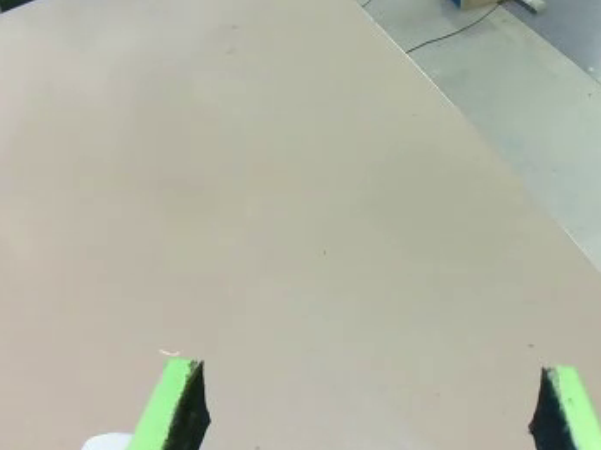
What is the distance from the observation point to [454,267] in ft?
1.745

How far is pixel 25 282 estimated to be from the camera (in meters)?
0.583

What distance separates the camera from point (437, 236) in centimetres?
55.6

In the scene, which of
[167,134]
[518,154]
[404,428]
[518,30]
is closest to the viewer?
[404,428]

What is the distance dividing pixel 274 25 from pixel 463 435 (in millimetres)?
606

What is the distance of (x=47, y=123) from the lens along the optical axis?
75.0cm

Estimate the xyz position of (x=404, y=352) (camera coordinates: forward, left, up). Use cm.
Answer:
(48.5, -8.3, -10.3)

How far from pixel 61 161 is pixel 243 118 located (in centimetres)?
22.4

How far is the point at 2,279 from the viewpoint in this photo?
1.935ft

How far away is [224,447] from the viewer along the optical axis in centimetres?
45.2

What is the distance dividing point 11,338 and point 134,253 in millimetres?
148

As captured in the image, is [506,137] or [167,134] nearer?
[167,134]

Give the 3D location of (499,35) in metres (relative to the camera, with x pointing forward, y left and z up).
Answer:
(2.326, -0.804, 0.761)

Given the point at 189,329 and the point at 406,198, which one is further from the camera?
the point at 406,198

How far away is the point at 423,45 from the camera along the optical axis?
91.95 inches

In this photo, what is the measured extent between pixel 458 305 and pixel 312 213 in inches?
6.64

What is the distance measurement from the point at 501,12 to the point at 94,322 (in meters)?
2.389

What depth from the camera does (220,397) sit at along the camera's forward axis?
481 millimetres

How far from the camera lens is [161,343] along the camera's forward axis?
20.44 inches

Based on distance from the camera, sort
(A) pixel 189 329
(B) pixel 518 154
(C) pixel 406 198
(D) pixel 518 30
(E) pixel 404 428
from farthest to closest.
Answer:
1. (D) pixel 518 30
2. (B) pixel 518 154
3. (C) pixel 406 198
4. (A) pixel 189 329
5. (E) pixel 404 428

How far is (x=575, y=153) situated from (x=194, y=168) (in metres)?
1.570

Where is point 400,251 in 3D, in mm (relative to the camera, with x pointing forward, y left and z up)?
(550, -90, -25)

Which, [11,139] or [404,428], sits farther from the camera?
[11,139]
